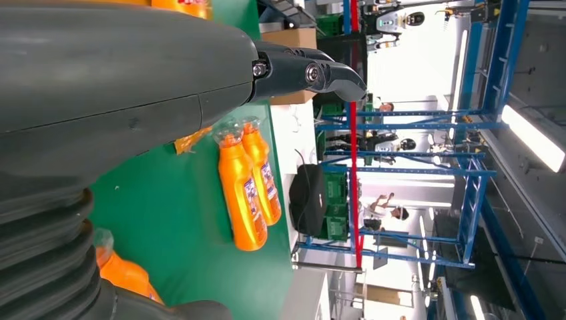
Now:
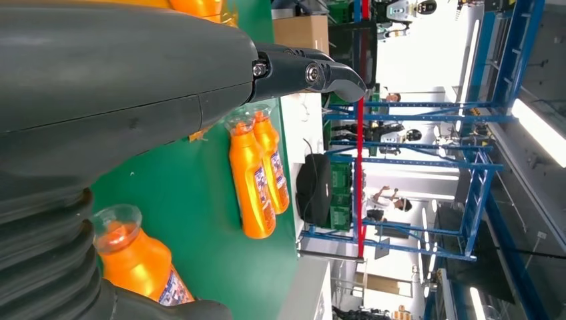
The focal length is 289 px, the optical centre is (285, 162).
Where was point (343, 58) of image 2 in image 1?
hidden
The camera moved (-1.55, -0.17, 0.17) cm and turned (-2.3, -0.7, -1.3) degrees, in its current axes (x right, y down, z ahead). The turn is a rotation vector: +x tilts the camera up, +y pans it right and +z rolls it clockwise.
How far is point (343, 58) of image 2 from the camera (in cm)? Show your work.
In image 1: hidden, so can't triangulate
Depth ≈ 192.2 cm
